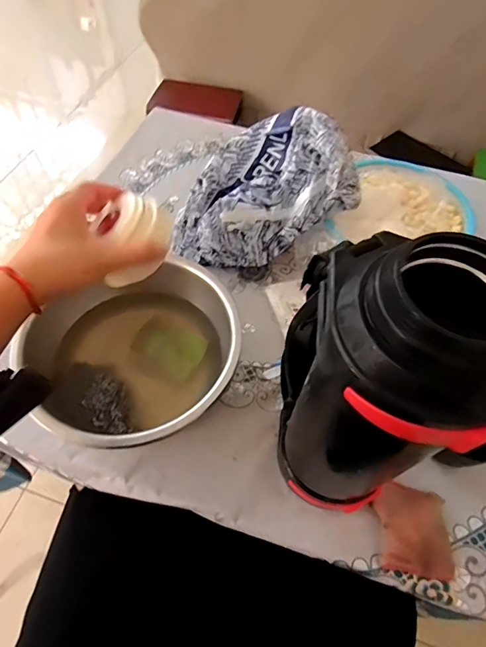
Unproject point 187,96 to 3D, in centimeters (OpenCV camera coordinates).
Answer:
(-22.1, -90.9, 161.1)

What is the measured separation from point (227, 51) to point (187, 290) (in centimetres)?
124.4

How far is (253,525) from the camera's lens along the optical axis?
0.520 metres

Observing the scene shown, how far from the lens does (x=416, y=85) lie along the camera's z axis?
1.426 meters

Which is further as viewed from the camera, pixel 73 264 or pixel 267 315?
pixel 267 315

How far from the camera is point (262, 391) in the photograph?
2.005 feet

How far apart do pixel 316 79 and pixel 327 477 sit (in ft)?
4.871

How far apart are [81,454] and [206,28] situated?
148.2 centimetres

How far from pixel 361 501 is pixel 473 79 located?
151.0cm

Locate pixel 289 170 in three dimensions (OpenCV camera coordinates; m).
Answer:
(0.075, -0.249, 0.654)

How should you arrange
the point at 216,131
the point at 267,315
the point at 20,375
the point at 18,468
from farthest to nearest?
the point at 216,131
the point at 18,468
the point at 267,315
the point at 20,375

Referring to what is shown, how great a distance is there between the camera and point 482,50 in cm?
131.3

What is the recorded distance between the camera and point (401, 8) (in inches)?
51.03

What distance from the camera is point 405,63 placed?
1.395 metres

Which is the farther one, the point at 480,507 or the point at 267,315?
the point at 267,315

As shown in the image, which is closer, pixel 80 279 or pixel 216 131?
pixel 80 279

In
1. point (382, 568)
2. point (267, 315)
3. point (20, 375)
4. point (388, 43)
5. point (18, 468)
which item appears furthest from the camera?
point (388, 43)

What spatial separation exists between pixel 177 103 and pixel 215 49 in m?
0.259

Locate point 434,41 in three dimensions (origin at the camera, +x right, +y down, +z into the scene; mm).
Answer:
(634, -934, 1333)

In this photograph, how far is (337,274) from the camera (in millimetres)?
291

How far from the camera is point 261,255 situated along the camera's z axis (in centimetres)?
68.6

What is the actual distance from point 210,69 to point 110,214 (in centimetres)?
141.3

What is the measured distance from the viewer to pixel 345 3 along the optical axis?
1.312 meters
